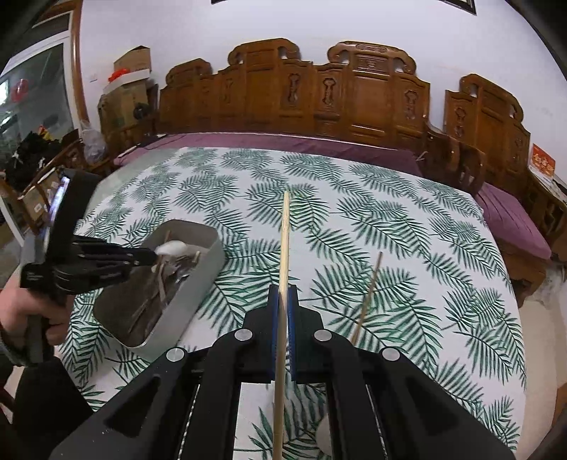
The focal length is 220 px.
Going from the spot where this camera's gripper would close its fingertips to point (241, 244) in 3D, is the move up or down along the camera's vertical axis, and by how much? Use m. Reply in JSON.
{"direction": "up", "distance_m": 0.027}

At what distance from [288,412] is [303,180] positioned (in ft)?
1.579

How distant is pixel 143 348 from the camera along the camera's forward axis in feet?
0.583

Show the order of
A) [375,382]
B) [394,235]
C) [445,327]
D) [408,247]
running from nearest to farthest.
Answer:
[375,382], [445,327], [408,247], [394,235]

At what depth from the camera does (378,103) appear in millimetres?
978

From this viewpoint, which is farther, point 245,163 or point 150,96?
point 150,96

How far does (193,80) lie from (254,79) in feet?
1.923

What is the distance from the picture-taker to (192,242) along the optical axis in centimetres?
35.4

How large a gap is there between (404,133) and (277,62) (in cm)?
89.5

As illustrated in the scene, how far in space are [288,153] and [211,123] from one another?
110.0cm

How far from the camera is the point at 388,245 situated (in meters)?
0.351

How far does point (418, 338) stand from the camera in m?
0.221

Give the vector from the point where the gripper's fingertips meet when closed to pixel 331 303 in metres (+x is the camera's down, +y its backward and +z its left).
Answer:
(0.049, -0.147, -0.064)

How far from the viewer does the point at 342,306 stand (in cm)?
27.1

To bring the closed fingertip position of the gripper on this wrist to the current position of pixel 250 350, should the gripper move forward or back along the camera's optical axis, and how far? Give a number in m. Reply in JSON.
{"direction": "back", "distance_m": 0.055}

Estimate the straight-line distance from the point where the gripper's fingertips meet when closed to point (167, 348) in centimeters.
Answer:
18.8

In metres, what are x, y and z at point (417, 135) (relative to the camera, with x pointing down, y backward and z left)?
(-0.582, -0.958, -0.764)

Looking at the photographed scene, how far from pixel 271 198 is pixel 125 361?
1.353 feet

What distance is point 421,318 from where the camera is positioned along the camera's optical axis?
243 millimetres

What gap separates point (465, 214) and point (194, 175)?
0.759 meters

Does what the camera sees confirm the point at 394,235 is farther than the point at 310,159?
No

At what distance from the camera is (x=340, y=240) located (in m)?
0.365

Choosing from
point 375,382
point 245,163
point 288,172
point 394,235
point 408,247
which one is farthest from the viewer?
point 245,163

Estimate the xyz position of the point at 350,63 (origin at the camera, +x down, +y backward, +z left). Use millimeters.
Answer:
(-1017, -915, -396)

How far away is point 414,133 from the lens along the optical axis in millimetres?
963

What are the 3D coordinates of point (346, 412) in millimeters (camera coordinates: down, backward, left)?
(48, -44, -17)

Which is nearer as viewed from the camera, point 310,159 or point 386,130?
point 310,159
